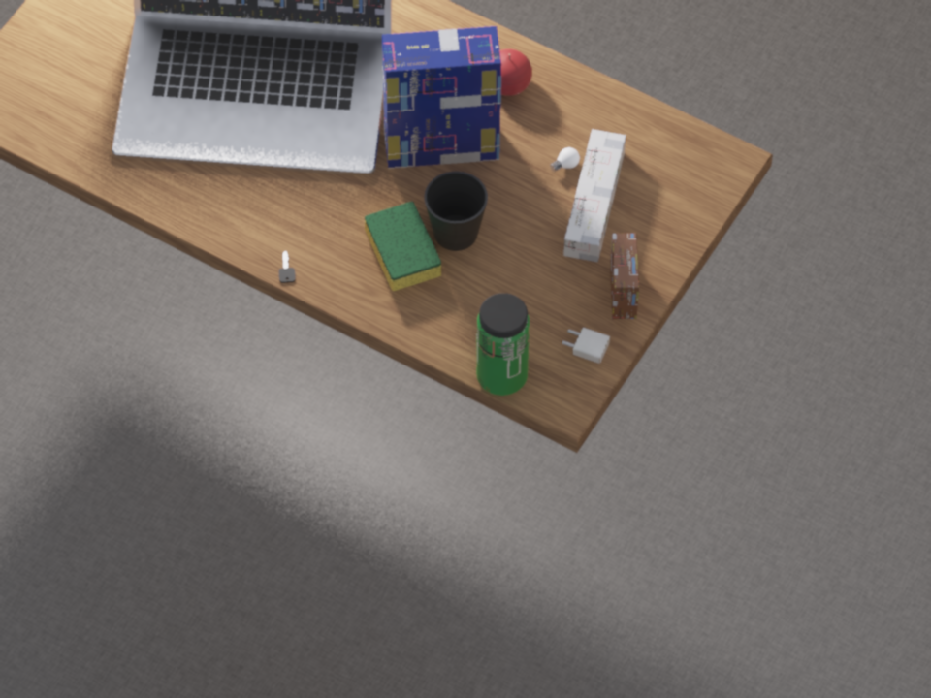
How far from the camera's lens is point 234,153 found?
4557mm

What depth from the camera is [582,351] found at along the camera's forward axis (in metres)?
4.391

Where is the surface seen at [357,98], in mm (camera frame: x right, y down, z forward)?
(-143, -331, 4607)

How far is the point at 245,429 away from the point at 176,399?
0.403 feet

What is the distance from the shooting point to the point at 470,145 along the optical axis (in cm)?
453.5

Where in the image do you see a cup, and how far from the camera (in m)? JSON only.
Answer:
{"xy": [456, 208], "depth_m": 4.507}

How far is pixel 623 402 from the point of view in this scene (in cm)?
546.8

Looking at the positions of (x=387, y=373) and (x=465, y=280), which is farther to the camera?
(x=387, y=373)

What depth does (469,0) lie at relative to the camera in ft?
19.347

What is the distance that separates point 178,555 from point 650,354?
2.678 ft

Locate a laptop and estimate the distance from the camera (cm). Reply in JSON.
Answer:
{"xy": [255, 84], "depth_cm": 461.6}

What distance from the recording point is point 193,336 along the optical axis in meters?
5.530

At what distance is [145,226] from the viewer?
452.2 centimetres

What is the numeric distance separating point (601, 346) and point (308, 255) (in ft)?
1.318

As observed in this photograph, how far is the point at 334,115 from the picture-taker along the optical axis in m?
4.591

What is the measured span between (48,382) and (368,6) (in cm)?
112.1

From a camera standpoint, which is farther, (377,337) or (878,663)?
(878,663)

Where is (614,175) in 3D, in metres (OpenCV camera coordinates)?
(0.192, -0.224, 4.508)

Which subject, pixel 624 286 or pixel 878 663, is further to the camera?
pixel 878 663
